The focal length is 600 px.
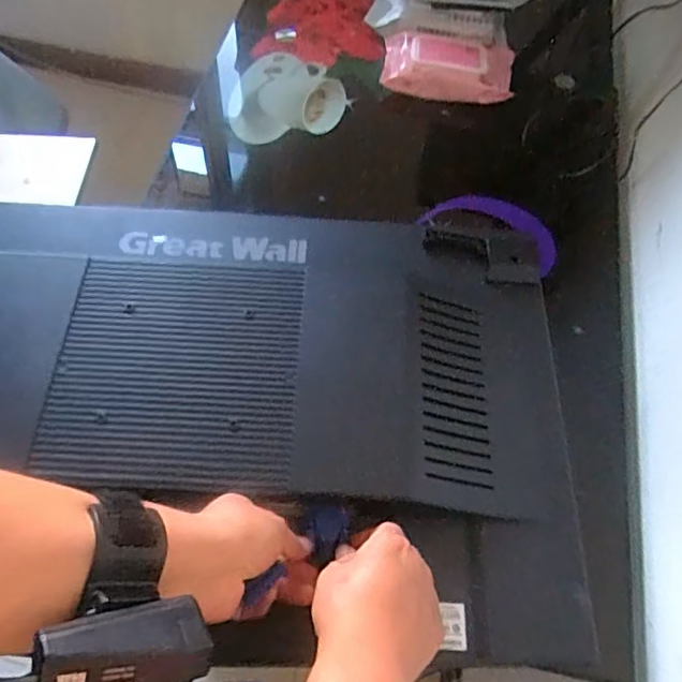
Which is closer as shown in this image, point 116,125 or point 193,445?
point 193,445

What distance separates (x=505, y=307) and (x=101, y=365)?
1.180 ft

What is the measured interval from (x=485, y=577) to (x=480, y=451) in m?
0.093

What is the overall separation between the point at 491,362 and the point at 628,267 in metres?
0.231

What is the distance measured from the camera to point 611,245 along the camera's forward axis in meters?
0.683

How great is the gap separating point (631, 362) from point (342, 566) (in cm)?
39.5

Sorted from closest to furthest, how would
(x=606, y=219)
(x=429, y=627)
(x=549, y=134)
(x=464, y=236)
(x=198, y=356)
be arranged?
(x=429, y=627), (x=198, y=356), (x=464, y=236), (x=606, y=219), (x=549, y=134)

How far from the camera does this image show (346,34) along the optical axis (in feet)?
2.681

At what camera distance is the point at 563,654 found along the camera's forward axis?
42.4 centimetres

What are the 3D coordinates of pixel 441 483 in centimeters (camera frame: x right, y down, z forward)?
(7.6, 10.7, 45.6)

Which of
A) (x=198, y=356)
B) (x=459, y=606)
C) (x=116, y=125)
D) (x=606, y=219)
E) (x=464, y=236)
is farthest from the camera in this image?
(x=116, y=125)

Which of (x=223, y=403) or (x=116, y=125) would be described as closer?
(x=223, y=403)

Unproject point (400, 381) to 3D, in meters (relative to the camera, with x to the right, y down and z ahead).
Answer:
(0.048, 0.033, 0.490)

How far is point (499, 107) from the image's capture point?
0.753 metres

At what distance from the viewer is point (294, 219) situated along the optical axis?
617mm

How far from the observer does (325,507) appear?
1.460ft

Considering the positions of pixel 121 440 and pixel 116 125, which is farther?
pixel 116 125

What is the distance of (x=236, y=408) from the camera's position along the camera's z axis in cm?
47.8

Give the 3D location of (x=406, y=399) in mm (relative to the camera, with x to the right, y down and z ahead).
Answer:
(53, 47, 482)

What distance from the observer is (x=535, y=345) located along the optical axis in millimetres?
539

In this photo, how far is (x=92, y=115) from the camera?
5.626 ft

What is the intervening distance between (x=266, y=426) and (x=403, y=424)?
4.21 inches

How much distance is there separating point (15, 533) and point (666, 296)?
59.7cm
